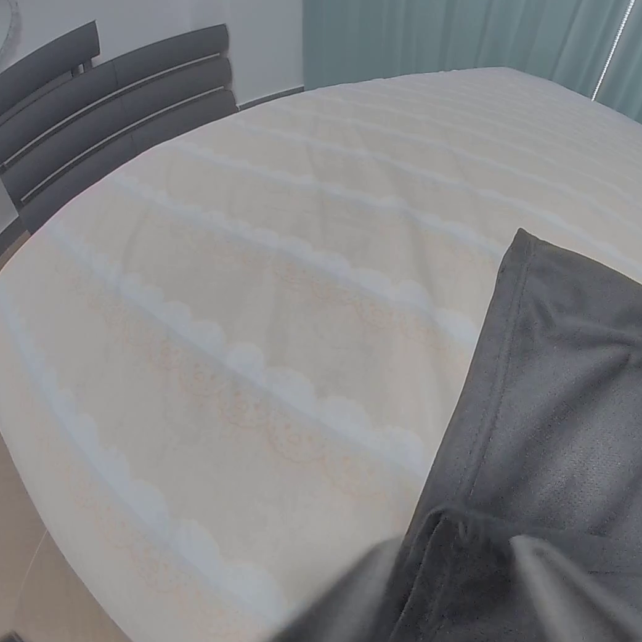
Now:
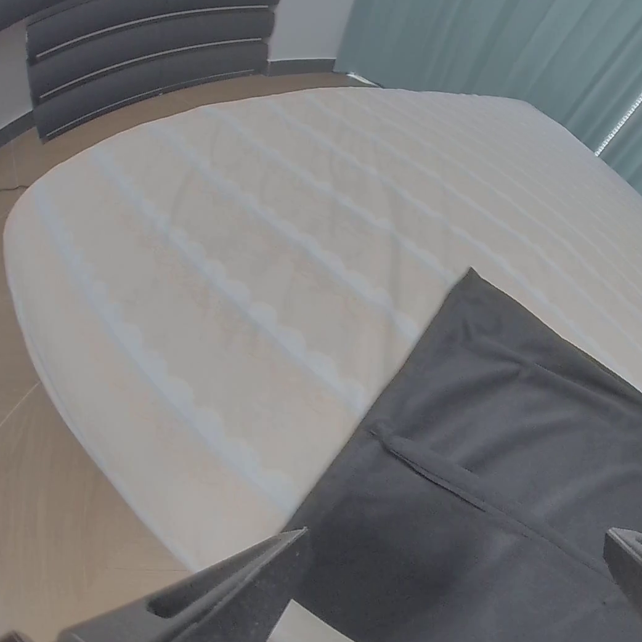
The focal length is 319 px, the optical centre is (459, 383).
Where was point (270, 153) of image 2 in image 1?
[235, 165]
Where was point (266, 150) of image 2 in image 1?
[230, 163]
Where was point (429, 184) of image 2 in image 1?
[434, 152]
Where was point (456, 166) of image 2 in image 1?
[459, 129]
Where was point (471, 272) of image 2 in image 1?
[523, 235]
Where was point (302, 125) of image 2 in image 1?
[270, 130]
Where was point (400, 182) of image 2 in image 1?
[399, 156]
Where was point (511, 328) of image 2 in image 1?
[597, 297]
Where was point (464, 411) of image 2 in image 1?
[575, 435]
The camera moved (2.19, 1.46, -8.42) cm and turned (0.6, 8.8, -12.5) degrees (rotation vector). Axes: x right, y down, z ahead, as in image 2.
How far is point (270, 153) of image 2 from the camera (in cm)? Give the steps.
Match in image 1: (235, 165)
Lens distortion: too large to triangulate
Depth by eye ≈ 27.7 cm
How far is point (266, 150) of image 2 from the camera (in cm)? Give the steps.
Match in image 1: (230, 163)
Lens distortion: too large to triangulate
Depth by eye ≈ 27.7 cm
